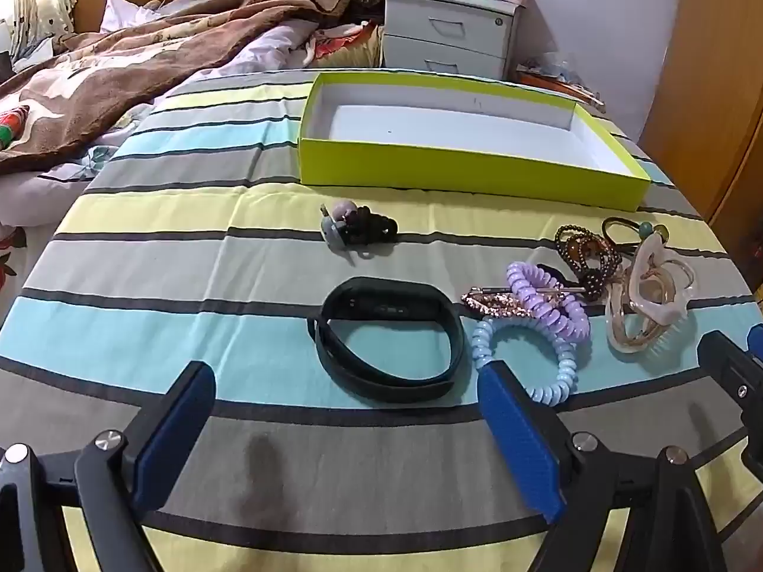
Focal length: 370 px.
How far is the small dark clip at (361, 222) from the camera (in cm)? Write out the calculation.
Physical span ≈ 3.9 cm
Edge pixels: (320, 230), (389, 218)
Apparent span = √((389 − 320)² + (230 − 218)²) = 70 px
Depth = focal length × physical span / apparent span = 370 × 3.9 / 70 = 20.6 cm
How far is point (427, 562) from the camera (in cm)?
9.3
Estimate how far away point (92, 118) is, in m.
0.459
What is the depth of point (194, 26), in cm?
92.2
